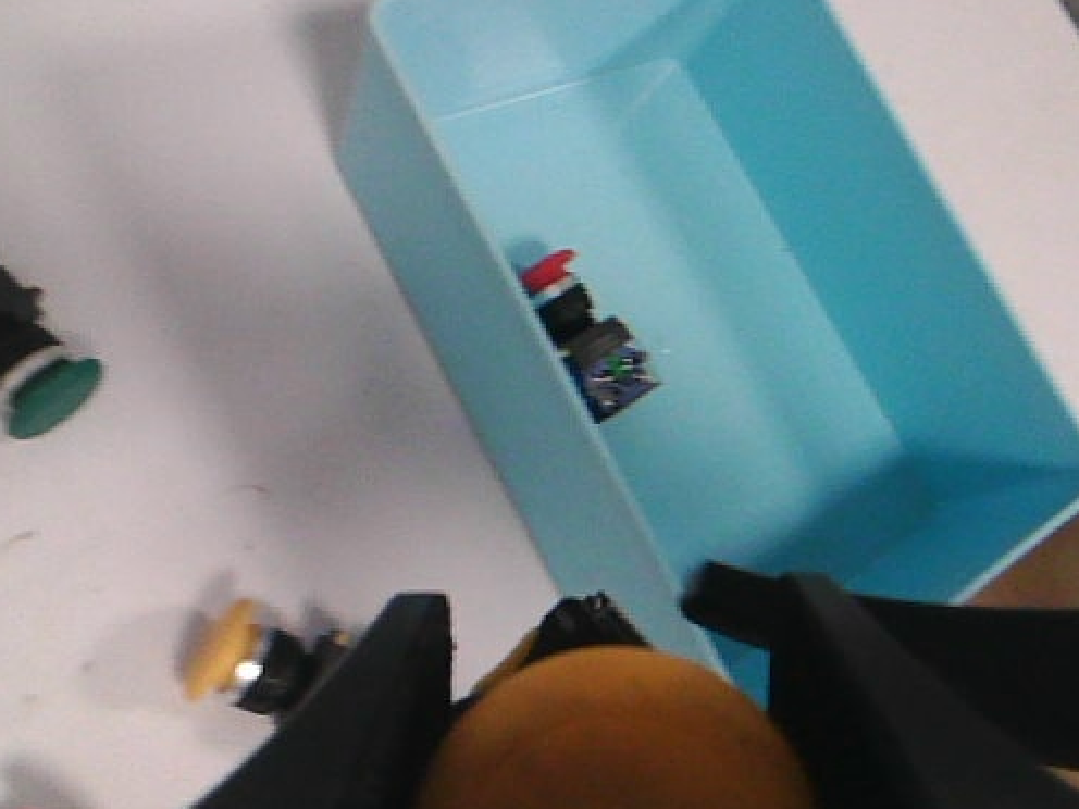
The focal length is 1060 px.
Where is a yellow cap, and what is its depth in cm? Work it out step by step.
Position in the image: (612, 790)
Edge pixels: (423, 782), (810, 782)
Size in pixels = 810 − 423 = 387 px
True size ≈ 3.3 cm
Distance from the camera = focal length × true size ÷ size in pixels = 1060 × 3.3 ÷ 387 = 9.0 cm
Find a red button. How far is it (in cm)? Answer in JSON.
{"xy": [579, 327], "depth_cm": 50.4}
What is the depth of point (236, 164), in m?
0.474
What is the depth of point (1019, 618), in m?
0.161
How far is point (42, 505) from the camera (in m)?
0.395
